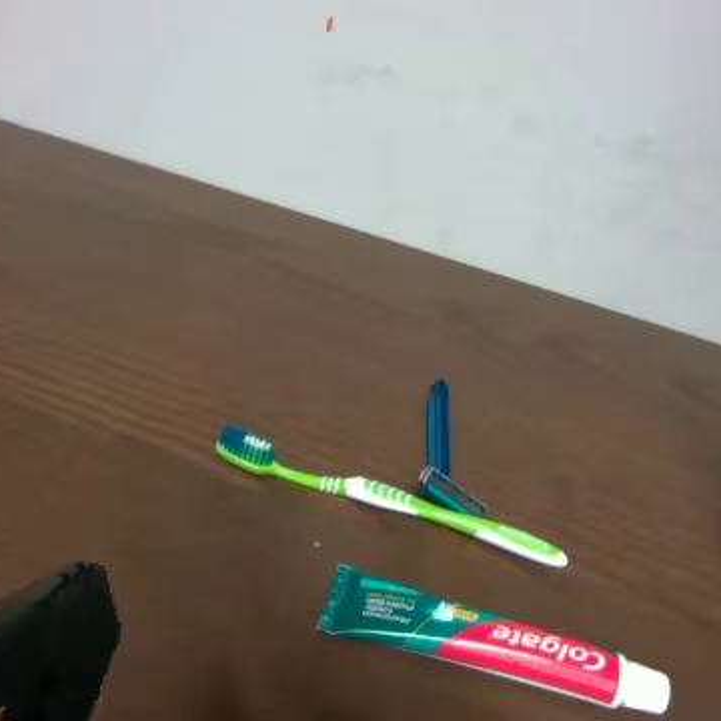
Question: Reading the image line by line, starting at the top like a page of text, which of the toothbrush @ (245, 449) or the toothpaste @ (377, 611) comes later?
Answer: the toothpaste

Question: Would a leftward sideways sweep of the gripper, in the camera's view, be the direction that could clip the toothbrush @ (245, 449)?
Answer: yes

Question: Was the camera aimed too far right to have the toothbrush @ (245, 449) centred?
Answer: yes

